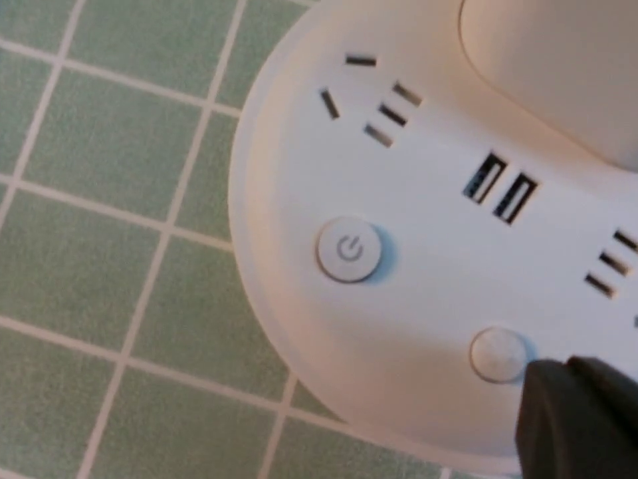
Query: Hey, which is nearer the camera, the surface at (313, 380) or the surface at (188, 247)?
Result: The surface at (313, 380).
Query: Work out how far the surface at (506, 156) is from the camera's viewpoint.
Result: 143 mm.
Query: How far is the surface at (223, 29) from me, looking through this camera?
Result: 185 mm.
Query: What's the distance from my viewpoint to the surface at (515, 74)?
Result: 134 mm.
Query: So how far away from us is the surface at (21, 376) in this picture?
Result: 174 mm.
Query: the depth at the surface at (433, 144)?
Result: 144 mm.
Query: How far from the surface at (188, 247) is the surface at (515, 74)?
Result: 100 mm.
